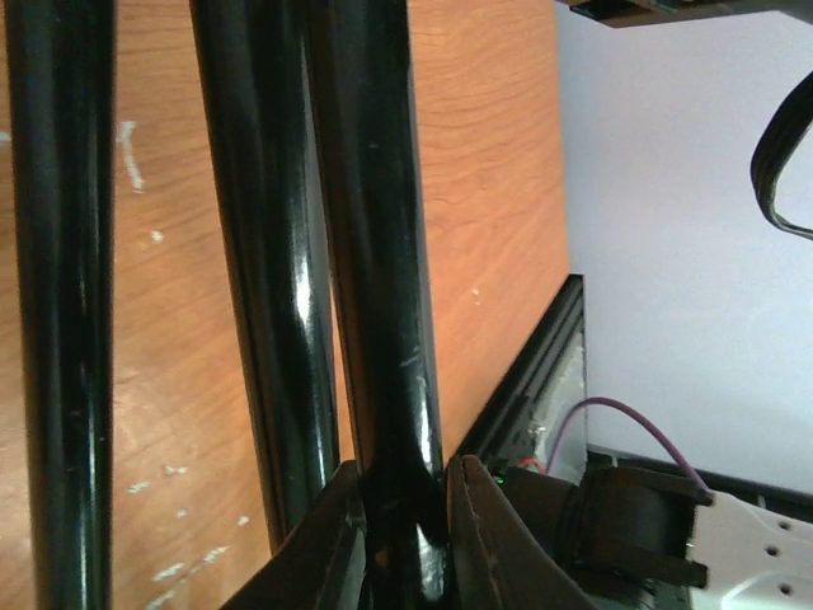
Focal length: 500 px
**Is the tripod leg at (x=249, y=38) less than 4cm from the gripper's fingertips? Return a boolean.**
false

